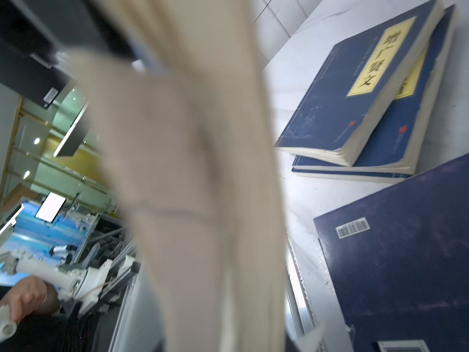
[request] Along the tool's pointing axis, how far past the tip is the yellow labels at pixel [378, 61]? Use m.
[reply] 0.199
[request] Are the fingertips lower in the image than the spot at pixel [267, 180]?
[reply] yes
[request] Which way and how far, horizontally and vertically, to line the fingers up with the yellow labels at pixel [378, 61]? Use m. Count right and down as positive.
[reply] +0.177, -0.097
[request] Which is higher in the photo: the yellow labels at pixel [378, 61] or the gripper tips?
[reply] the yellow labels at pixel [378, 61]
